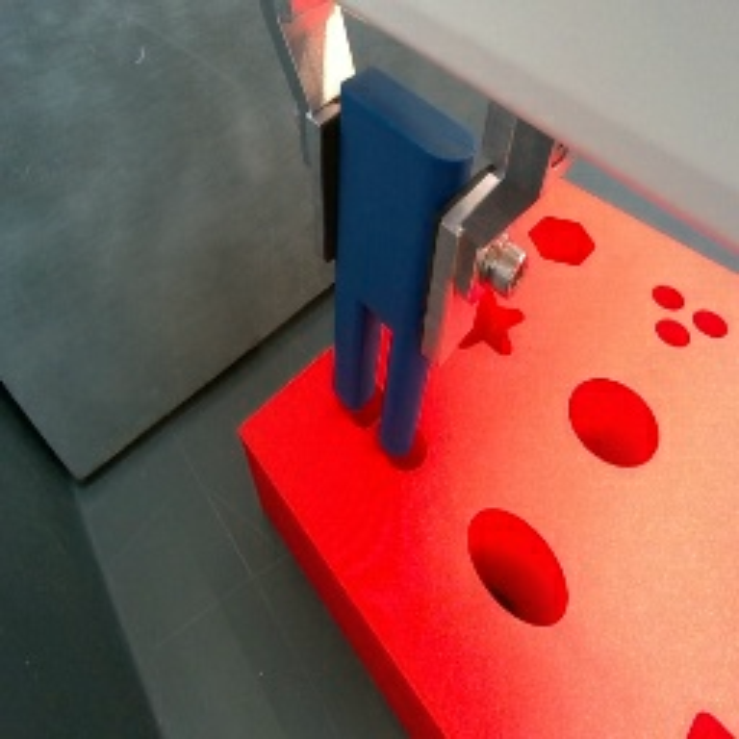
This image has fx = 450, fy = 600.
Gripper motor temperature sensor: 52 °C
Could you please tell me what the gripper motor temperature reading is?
The gripper motor temperature reading is 52 °C.
i need the depth for the red block at (521, 434)
Round it.
7 inches.
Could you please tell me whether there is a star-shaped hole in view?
Yes, there is.
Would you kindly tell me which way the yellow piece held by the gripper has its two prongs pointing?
The piece held by the gripper is actually blue, and its two prongs point downward.
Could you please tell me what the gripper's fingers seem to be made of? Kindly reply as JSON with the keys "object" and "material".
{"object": "gripper fingers", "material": "metal"}
